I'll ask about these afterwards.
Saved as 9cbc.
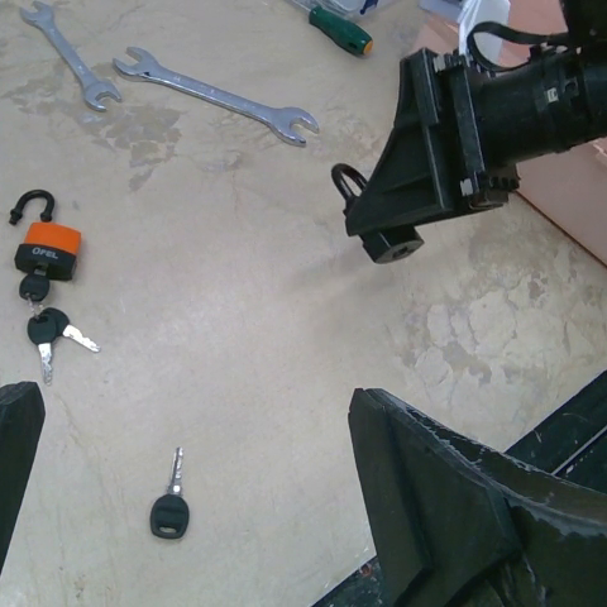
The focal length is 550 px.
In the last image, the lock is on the left.
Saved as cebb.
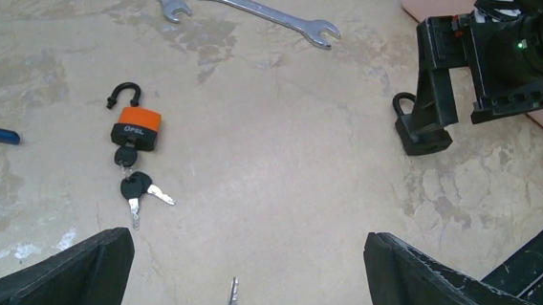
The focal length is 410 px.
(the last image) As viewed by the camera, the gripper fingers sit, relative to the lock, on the right.
